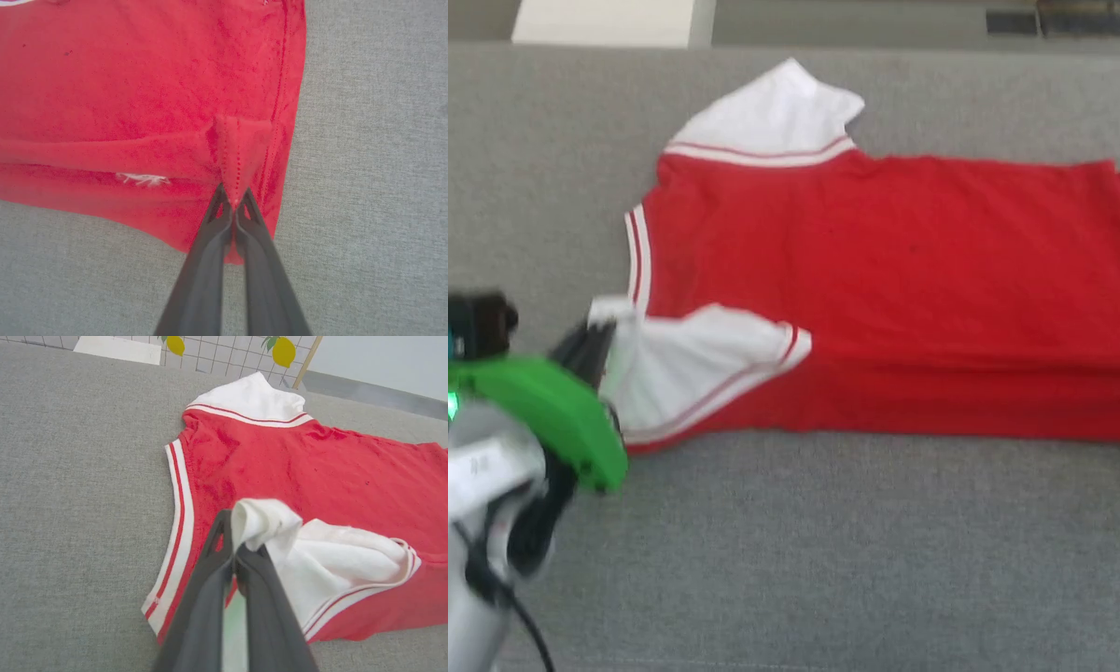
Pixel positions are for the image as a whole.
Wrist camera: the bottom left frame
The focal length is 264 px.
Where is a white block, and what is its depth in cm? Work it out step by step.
Pixel: (116, 348)
Edge pixels: (77, 341), (160, 355)
Size in pixels = √((160 - 77)² + (355 - 341)²) = 84 px
True size ≈ 22.4 cm
Distance from the camera = focal length · true size / size in pixels = 264 · 22.4 / 84 = 70.4 cm
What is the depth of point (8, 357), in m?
0.294
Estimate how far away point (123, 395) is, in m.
0.291
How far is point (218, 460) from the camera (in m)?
0.259
